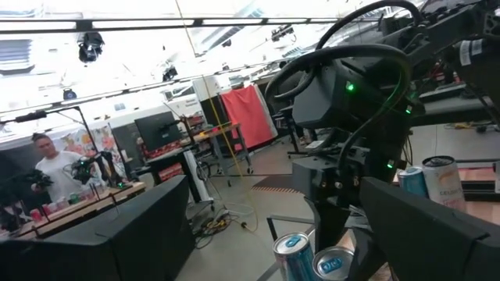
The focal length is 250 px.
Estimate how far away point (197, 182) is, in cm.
362.9
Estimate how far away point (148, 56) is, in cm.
484.4
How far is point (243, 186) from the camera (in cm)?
412.9
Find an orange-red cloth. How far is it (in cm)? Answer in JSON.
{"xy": [242, 101], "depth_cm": 553.0}
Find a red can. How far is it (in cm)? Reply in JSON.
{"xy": [35, 214], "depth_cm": 238.8}
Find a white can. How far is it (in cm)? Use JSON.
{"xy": [441, 175], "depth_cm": 48.3}
